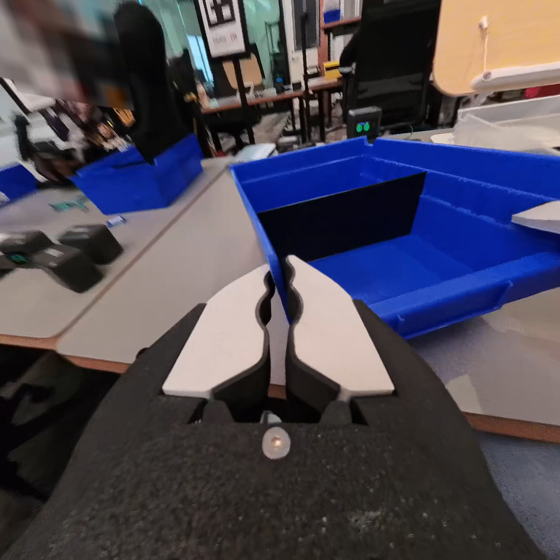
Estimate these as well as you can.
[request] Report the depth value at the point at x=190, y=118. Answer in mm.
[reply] approximately 1100 millimetres
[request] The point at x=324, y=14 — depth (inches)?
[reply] approximately 112.9 inches
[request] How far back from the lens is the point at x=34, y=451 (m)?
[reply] approximately 0.838 metres
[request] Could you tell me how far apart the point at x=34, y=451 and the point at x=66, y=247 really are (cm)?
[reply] approximately 98.5 centimetres
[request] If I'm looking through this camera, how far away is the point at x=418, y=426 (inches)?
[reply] approximately 2.2 inches
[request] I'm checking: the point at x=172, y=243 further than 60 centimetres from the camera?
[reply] no
